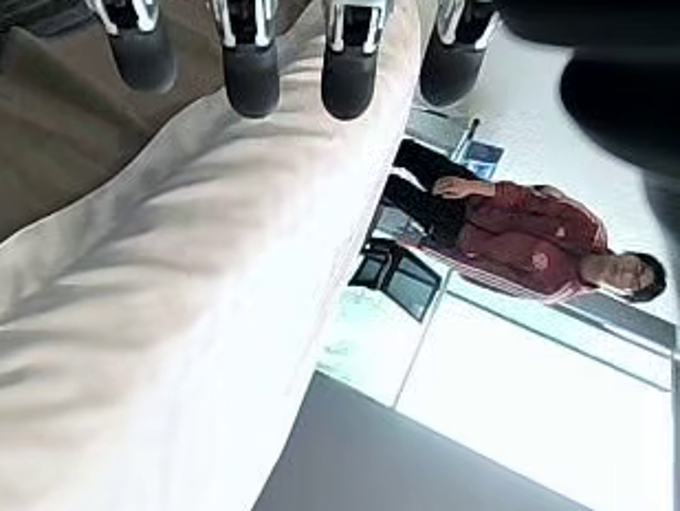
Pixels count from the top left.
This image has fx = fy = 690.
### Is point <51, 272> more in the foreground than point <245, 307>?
Yes

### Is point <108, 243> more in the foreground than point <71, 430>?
No

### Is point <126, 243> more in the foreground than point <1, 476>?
No

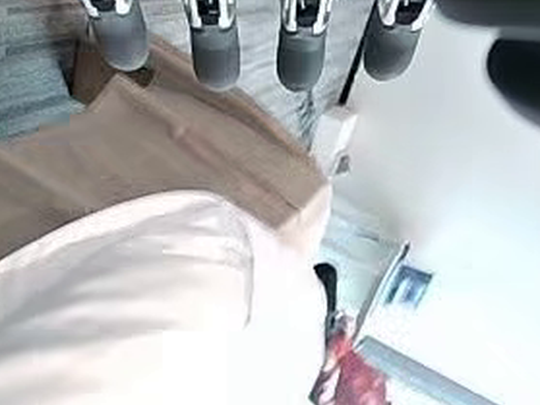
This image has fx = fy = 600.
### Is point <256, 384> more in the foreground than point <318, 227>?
Yes

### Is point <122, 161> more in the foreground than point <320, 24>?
No

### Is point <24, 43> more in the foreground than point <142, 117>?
No

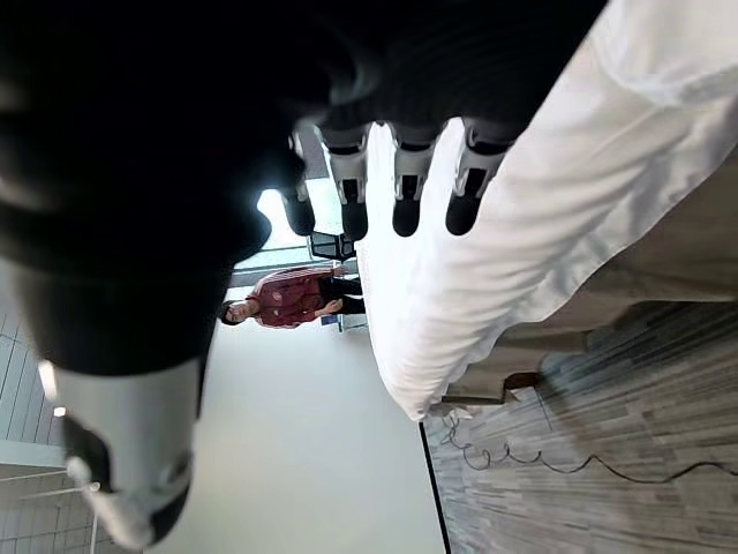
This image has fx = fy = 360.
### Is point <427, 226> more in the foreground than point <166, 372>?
No

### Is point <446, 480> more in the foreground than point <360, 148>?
No

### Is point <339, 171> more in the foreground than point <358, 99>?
No

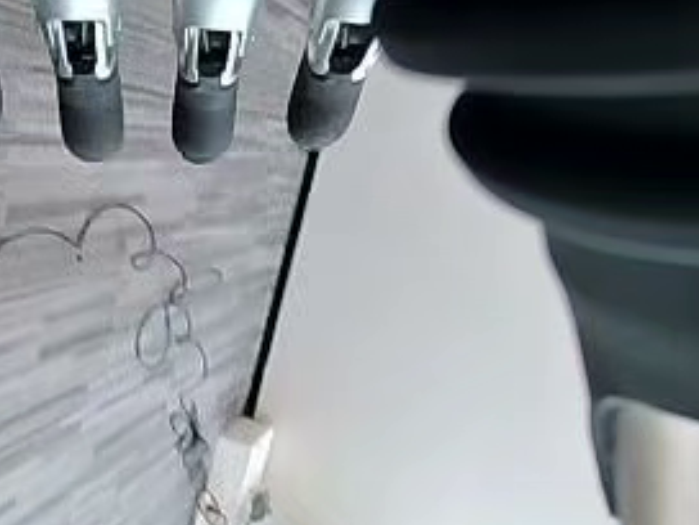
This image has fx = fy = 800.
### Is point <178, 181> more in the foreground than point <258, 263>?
Yes

